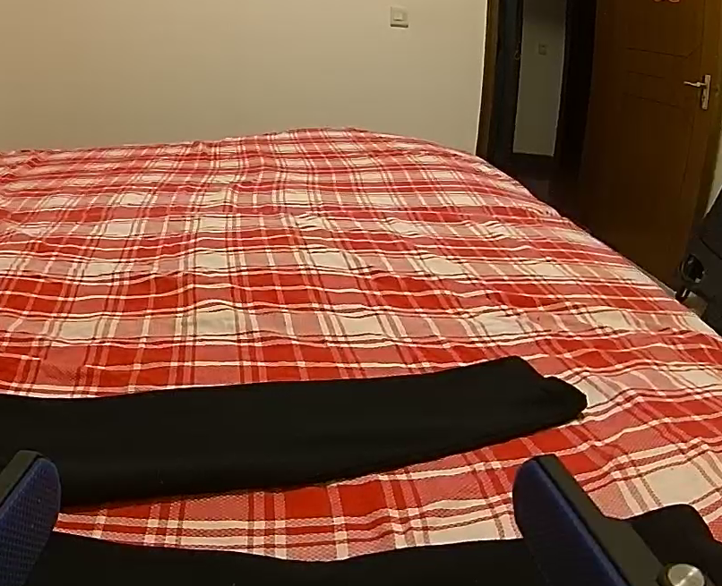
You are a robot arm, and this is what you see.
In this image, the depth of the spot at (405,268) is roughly 76.3 centimetres.
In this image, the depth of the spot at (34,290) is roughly 63.2 centimetres.
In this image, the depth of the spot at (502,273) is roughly 77.6 centimetres.
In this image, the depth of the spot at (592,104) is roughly 285.6 centimetres.
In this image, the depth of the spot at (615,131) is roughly 269.1 centimetres.
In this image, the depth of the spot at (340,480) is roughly 39.0 centimetres.
